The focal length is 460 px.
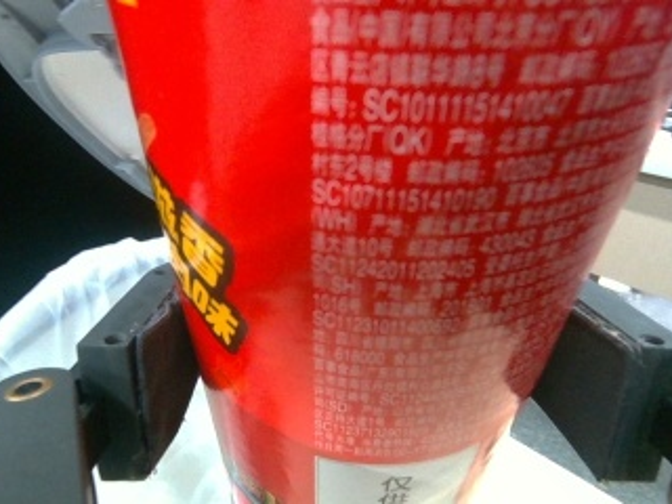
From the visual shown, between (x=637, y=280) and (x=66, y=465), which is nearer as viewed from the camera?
(x=66, y=465)

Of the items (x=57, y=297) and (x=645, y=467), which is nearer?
(x=645, y=467)

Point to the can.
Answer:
[395, 211]

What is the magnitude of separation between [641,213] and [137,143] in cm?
151.6

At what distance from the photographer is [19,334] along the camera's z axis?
0.791 feet

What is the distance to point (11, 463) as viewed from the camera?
4.9cm

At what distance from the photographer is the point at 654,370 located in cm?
6.8

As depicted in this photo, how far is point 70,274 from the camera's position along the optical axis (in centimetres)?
28.0

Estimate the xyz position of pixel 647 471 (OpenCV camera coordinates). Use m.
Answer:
(0.050, 0.035, 0.075)

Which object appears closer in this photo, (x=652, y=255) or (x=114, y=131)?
(x=114, y=131)

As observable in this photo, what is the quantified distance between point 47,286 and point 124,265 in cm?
5.1

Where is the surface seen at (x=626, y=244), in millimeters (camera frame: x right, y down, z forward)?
(894, -23, 1441)

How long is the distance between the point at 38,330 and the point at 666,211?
5.156 ft

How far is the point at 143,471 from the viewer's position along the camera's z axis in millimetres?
72

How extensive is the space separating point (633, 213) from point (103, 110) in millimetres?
1538

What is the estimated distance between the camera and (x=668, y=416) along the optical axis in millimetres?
70

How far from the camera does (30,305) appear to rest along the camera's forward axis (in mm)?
251

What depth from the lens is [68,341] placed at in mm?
272
